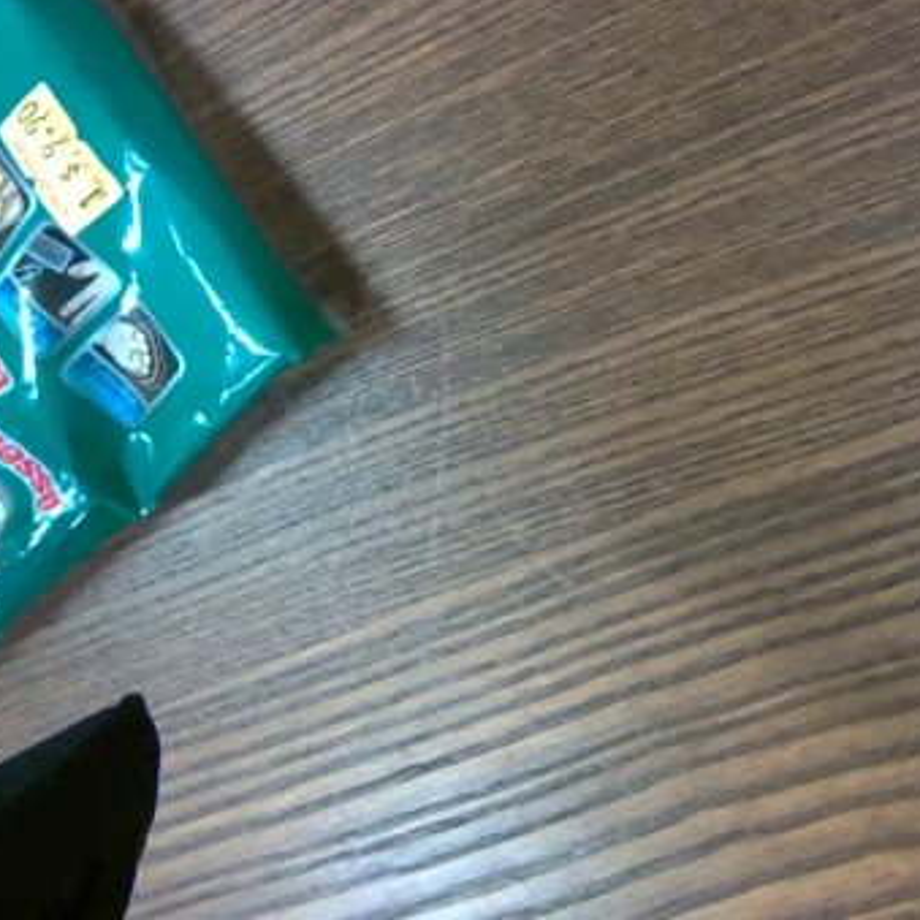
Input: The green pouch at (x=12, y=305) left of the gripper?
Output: Yes.
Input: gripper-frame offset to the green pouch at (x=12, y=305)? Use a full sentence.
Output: Move the gripper 9.6 cm to the left, 2.9 cm up and 7.0 cm forward.
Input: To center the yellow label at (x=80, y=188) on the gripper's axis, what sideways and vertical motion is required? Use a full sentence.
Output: The gripper should go 8.1 cm to the left and 4.8 cm up.
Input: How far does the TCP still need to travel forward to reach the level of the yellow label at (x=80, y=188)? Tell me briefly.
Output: Approximately 7.2 cm.
